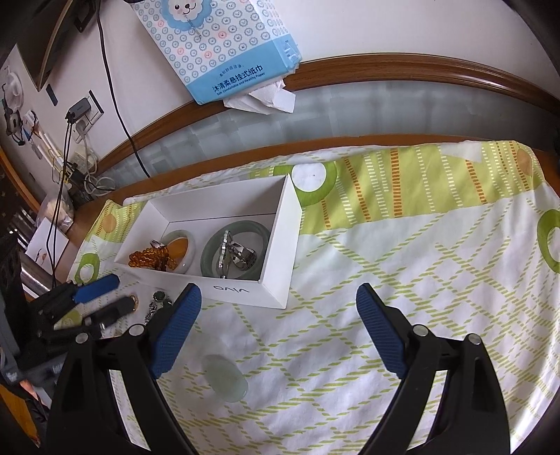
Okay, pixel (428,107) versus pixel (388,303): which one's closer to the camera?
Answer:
pixel (388,303)
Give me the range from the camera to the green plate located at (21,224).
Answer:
not in the image
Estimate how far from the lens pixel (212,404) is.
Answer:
11.3 cm
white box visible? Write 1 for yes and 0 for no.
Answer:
1
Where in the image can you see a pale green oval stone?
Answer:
(224,382)
